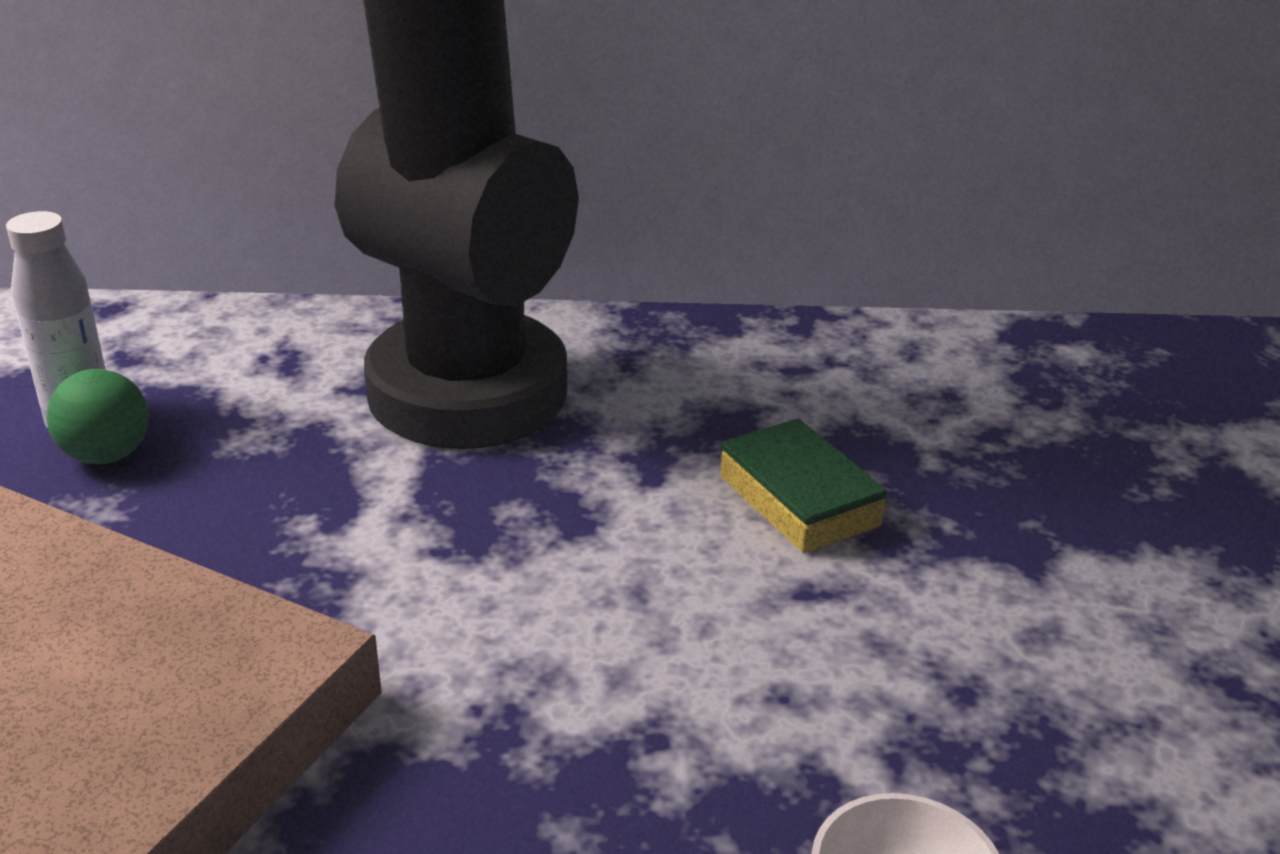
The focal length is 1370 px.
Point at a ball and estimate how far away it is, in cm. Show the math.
Position in the image: (97, 416)
Edge pixels: (98, 369), (98, 463)
Span in the image = 463 − 369 = 94 px
Real span ≈ 5.5 cm
Depth = focal length × real span / span in the image = 1370 × 5.5 / 94 = 80.2 cm
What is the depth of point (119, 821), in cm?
54.9
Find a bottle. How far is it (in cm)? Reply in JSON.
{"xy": [51, 304], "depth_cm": 80.4}
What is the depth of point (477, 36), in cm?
73.3
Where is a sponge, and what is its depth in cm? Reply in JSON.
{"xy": [802, 484], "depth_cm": 77.8}
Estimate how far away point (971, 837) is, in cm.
57.7
